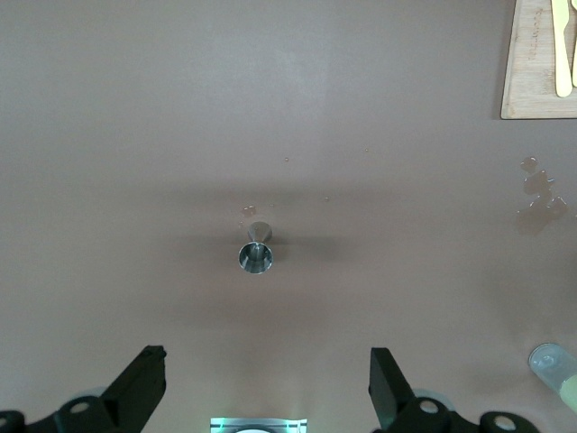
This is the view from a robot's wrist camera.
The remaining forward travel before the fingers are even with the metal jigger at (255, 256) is 35 centimeters.
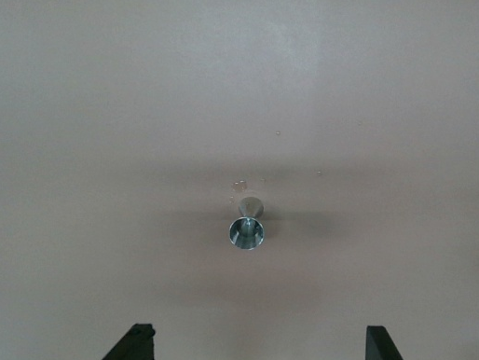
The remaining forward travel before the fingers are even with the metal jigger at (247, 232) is 36 centimeters.
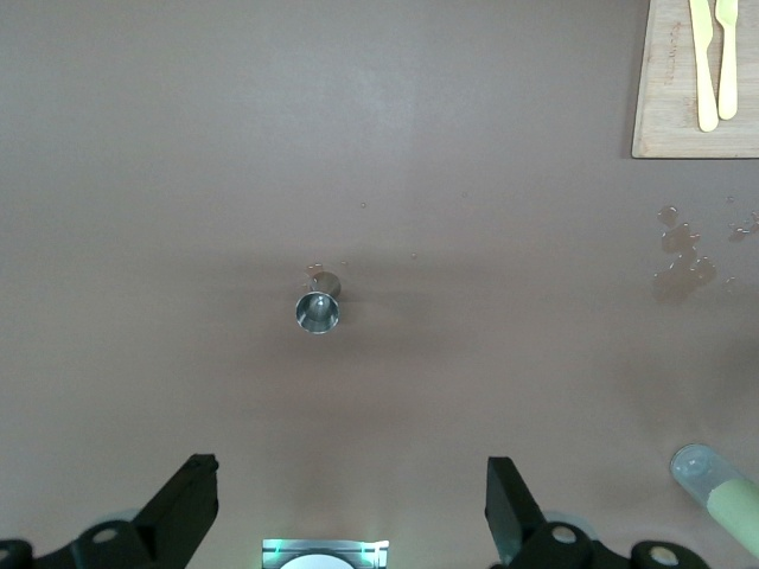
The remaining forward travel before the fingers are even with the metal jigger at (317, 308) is 39 centimeters.
